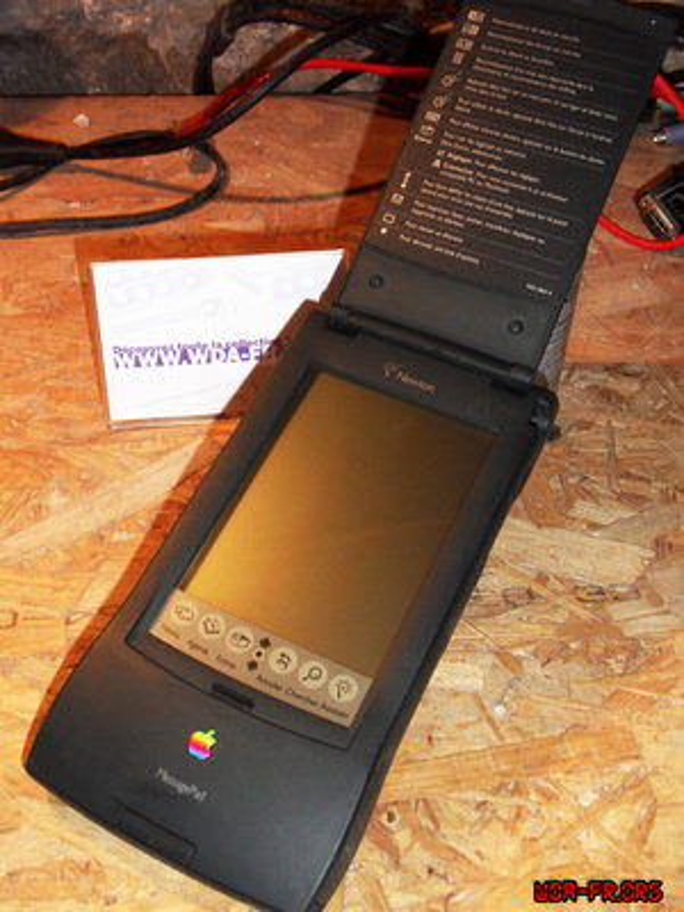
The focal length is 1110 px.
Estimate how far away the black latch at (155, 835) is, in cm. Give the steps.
Endpoints: (117, 816), (192, 858)
Real size ≈ 2.6 cm
Size in the image = √((192 − 117)² + (858 − 816)²) = 86 px
Depth = focal length × real size ÷ size in the image = 1110 × 2.6 ÷ 86 = 33.6 cm
